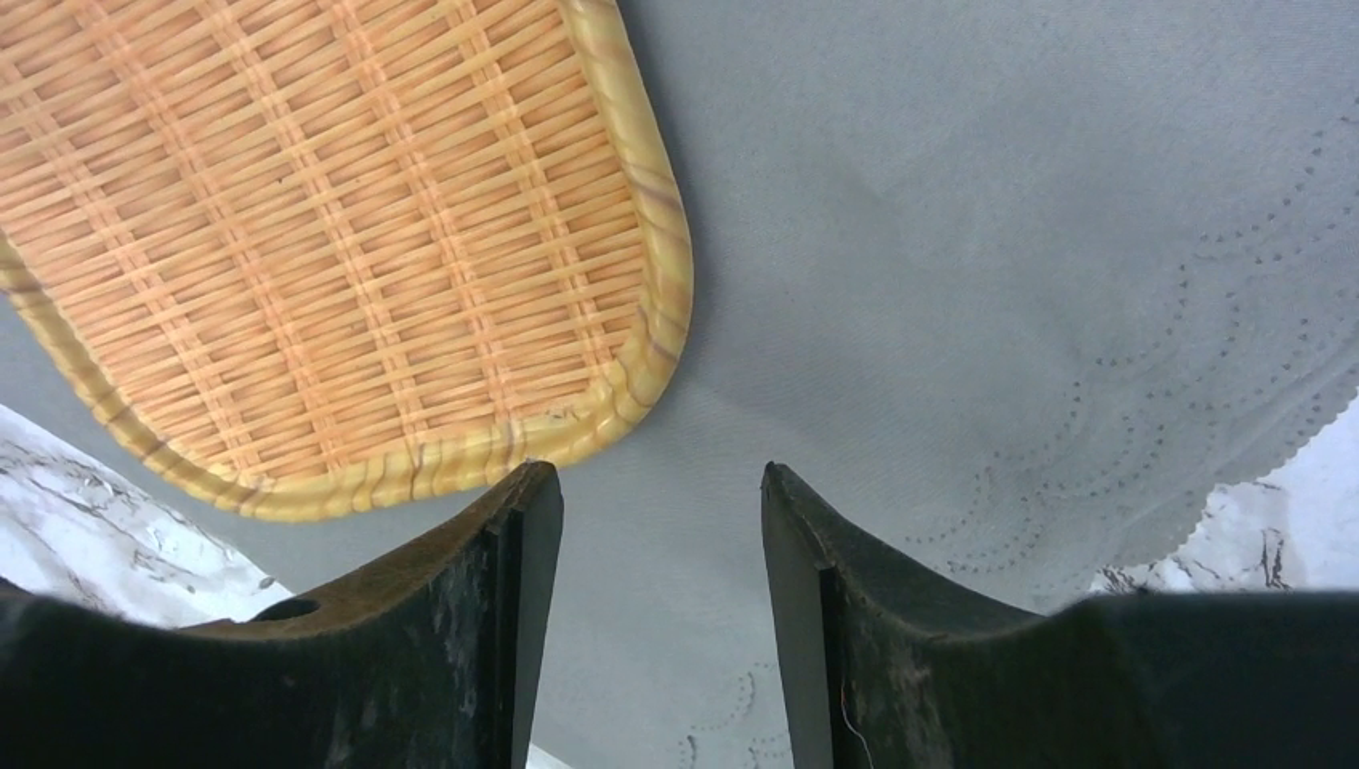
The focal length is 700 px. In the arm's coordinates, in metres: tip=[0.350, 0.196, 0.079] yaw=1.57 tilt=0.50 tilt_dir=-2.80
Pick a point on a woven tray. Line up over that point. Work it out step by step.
Woven tray: pixel (346, 268)
Spot straight below the gripper: (703, 375)
Offset right in the picture ≈ -0.099 m
Offset up in the picture ≈ 0.032 m
Picture right, in the arm's axes = (cos(yaw), sin(yaw)) = (cos(1.57), sin(1.57)) = (0.001, 1.000)
Picture up, in the arm's axes = (-sin(yaw), cos(yaw)) = (-1.000, 0.001)
Move = offset right × picture right + offset up × picture up = -0.099 × (0.001, 1.000) + 0.032 × (-1.000, 0.001) = (-0.032, -0.099) m
Goal = tip + move = (0.350, 0.196) + (-0.032, -0.099) = (0.318, 0.097) m
Length of the move = √((-0.032)² + (-0.099)²) = 0.104 m
Lined up already (within 0.02 m)? 0.104 ≥ 0.02, so no
